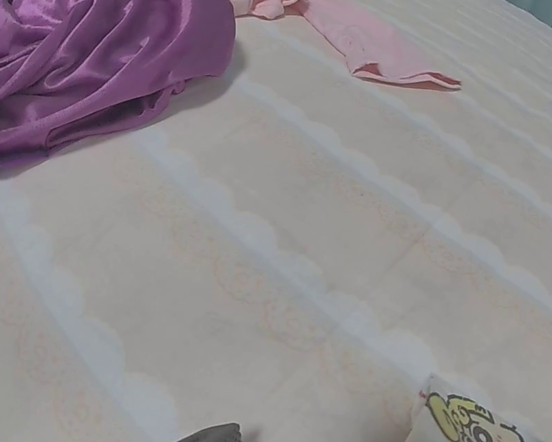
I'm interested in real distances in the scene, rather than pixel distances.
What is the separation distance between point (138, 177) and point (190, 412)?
0.375 ft

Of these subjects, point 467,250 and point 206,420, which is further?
point 467,250

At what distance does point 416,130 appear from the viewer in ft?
0.750

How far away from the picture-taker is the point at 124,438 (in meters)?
0.108

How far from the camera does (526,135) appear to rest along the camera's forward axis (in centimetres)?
24.8

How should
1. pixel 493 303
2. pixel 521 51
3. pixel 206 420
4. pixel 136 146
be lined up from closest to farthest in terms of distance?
1. pixel 206 420
2. pixel 493 303
3. pixel 136 146
4. pixel 521 51

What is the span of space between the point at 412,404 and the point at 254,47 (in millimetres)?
274

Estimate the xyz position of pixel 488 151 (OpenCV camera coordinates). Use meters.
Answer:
(0.149, -0.054, 0.224)

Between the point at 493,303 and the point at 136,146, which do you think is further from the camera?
the point at 136,146

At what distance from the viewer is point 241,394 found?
0.119m

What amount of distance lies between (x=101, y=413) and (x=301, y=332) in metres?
0.077

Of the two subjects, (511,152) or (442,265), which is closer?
(442,265)

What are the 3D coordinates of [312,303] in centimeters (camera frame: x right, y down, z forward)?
(1.4, 3.3, 14.2)

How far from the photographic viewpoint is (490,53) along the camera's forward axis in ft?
1.224

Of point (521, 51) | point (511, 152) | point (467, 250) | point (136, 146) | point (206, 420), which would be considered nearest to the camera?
point (206, 420)

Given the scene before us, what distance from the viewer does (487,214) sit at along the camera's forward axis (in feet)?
0.595

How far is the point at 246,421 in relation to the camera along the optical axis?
0.112m

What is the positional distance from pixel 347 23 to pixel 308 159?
199mm

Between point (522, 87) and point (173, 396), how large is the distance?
423 millimetres

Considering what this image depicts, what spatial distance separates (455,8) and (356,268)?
22.30 inches

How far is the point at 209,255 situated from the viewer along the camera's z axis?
15.5 centimetres

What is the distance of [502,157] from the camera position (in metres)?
0.221

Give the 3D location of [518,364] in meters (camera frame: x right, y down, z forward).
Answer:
(0.101, 0.063, 0.121)
